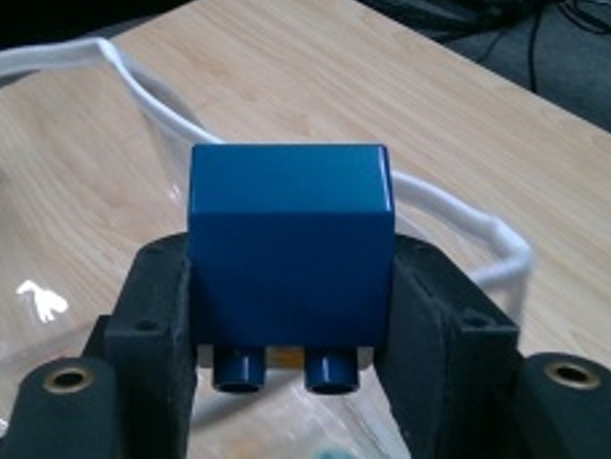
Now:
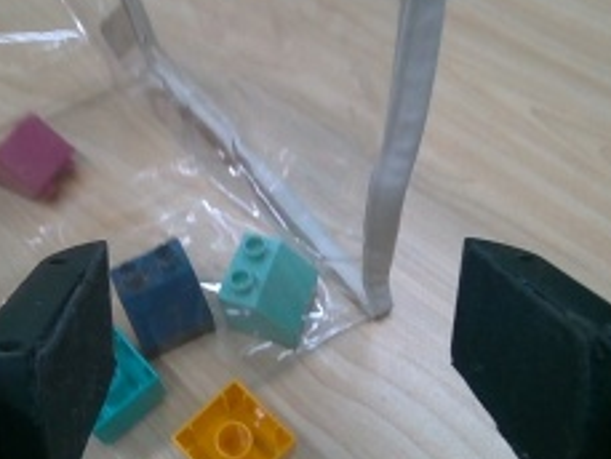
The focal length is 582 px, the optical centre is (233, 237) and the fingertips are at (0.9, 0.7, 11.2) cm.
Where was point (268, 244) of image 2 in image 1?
[337, 458]
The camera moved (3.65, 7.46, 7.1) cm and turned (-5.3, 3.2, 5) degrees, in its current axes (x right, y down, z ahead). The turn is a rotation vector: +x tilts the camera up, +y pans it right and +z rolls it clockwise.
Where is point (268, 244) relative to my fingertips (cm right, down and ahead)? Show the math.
In image 1: (337, 458)
Lens distortion: small
Without the rotation = (337, 458) rotated by (5.3, -3.2, -5) degrees = (317, 389)
Parallax in y = 389 - 244 = 145 px
Pixels from centre = 389 - 237 = 152 px
Depth = (focal length * move down - pixels from centre * move ahead) / parallax = (582 * 7.46 - 152 * 7.1) / 145 = (4341.72 - 1079.2) / 145 = 3262.52 / 145 = 22.5 cm
Right of the camera = (x - centre x) * depth / focal length = (268 - 233) * 22.5 / 582 = 1.4 cm
Down from the camera = (y - centre y) * depth / focal length = (244 - 237) * 22.5 / 582 = 0.3 cm
From the fingertips = (right, down, depth) - fingertips = (1.4, 0.3, 22.5) - (0.9, 0.7, 11.2) = (0.5, -0.4, 11.3) cm
Is that point where the fingertips would close? no
